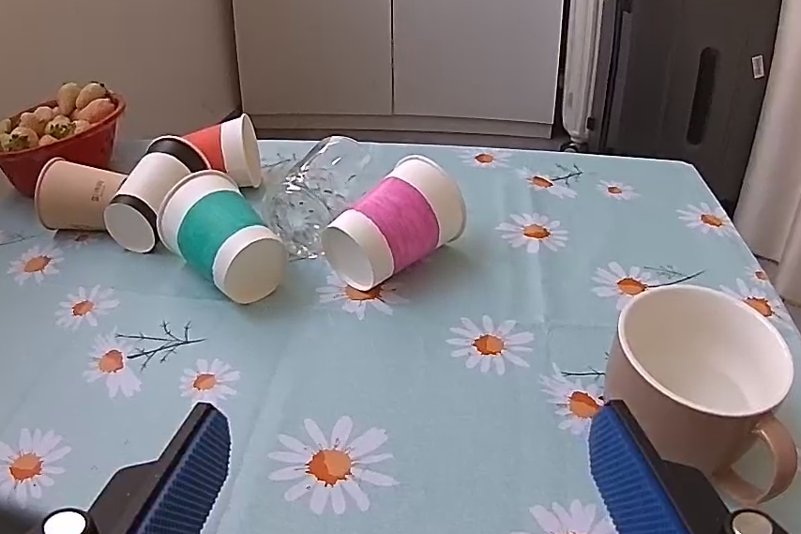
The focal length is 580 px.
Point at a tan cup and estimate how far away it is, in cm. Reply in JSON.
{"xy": [701, 372], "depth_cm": 31.0}
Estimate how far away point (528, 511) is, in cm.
26.8
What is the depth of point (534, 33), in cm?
158.7
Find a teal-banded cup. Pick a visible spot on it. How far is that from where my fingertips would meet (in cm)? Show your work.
Where the fingertips would meet: pixel (409, 424), depth ≈ 12.9 cm
Teal-banded cup: pixel (211, 223), depth ≈ 39.3 cm
Forward = object depth − fingertip depth = 39.3 − 12.9 = 26.4 cm
Right of the fingertips ≈ -13.8 cm
Down from the fingertips ≈ -6.6 cm
Total distance = √(forward² + right² + down²) = √(26.4² + (-13.8)² + (-6.6)²) = 30.5 cm
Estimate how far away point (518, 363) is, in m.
0.359
